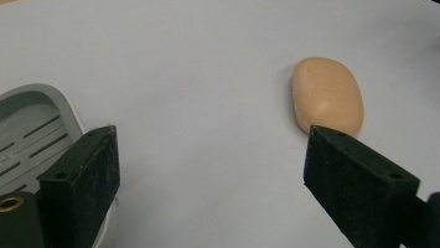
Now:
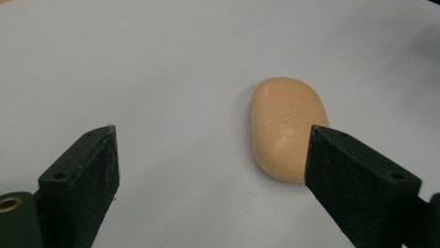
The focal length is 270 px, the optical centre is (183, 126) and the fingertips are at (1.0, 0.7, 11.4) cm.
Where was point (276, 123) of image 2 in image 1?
[316, 89]
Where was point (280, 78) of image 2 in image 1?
[318, 58]
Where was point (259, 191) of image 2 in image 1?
[299, 145]
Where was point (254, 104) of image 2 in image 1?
[296, 76]
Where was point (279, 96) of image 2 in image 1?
[318, 70]
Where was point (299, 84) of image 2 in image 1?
[334, 63]
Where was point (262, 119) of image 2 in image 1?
[303, 86]
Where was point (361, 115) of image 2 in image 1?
[387, 96]
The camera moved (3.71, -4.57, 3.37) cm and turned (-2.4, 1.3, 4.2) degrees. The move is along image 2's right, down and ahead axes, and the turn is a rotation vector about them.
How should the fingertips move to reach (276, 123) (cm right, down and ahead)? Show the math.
Same point in image 1: (316, 89)
Lens distortion: small
Corrected for the turn = (316, 89) rotated by (2.4, -1.3, -4.2) degrees = (306, 68)
Shift in y = 68 − 123 = -55 px
Pixels from centre = 68 − 126 = -58 px
Depth = (focal length × move down − pixels from centre × move ahead) ÷ shift = (270 × (-4.57) − (-58) × 3.37) ÷ (-55) = (-1233.9 − (-195.46)) ÷ (-55) = -1038.44 ÷ (-55) = 18.9 cm
Right of the camera = (x − centre x) × depth ÷ focal length = (276 − 183) × 18.9 ÷ 270 = 6.5 cm
Down from the camera = (y − centre y) × depth ÷ focal length = (123 − 126) × 18.9 ÷ 270 = -0.2 cm
From the fingertips = (right, down, depth) − fingertips = (6.5, -0.2, 18.9) − (1.0, 0.7, 11.4) = (5.5, -0.9, 7.5) cm
Would the fingertips close on that exact spot? no
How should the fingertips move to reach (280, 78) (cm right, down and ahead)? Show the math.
Same point in image 1: (318, 58)
Lens distortion: small
Corrected for the turn = (318, 58) rotated by (2.4, -1.3, -4.2) degrees = (306, 37)
Shift in y = 37 − 78 = -41 px
Pixels from centre = 37 − 126 = -89 px
Depth = (focal length × move down − pixels from centre × move ahead) ÷ shift = (270 × (-4.57) − (-89) × 3.37) ÷ (-41) = (-1233.9 − (-299.93)) ÷ (-41) = -933.97 ÷ (-41) = 22.8 cm
Right of the camera = (x − centre x) × depth ÷ focal length = (280 − 183) × 22.8 ÷ 270 = 8.2 cm
Down from the camera = (y − centre y) × depth ÷ focal length = (78 − 126) × 22.8 ÷ 270 = -4.1 cm
From the fingertips = (right, down, depth) − fingertips = (8.2, -4.1, 22.8) − (1.0, 0.7, 11.4) = (7.2, -4.8, 11.4) cm
Would the fingertips close on that exact spot? no
